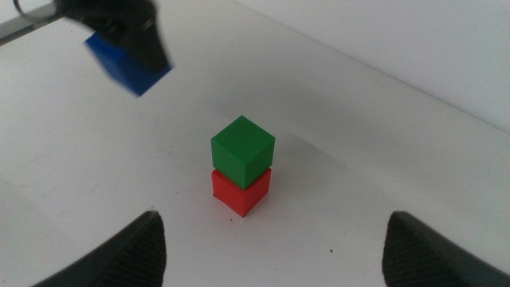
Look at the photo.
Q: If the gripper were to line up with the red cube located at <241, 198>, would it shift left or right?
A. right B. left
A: B. left
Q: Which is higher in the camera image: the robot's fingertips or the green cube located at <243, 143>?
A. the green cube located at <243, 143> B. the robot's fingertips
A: A. the green cube located at <243, 143>
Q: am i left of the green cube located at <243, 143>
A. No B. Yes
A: A. No
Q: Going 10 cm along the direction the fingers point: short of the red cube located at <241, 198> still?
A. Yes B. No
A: A. Yes
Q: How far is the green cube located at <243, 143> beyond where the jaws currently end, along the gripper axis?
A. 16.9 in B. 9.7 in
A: B. 9.7 in
